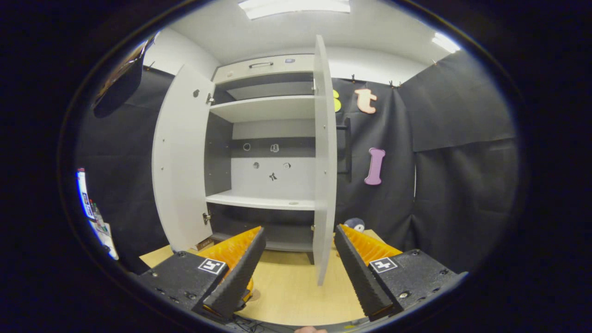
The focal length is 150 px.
Question: In terms of distance from the camera, does the spot at pixel 359,261 exceed the spot at pixel 387,153? Return a boolean.
Answer: False

Question: In terms of distance from the camera, does the spot at pixel 366,241 exceed the spot at pixel 361,214? Return a boolean.
Answer: False

Question: In terms of distance from the camera, does the spot at pixel 418,211 exceed the spot at pixel 191,242? Return a boolean.
Answer: True

Question: The spot at pixel 398,206 is how far from the camera? In centimeters, please.
Answer: About 92.9 cm.

Question: how far is it the spot at pixel 359,261 to the spot at pixel 398,206
In centimeters, please.
Answer: About 116.7 cm.

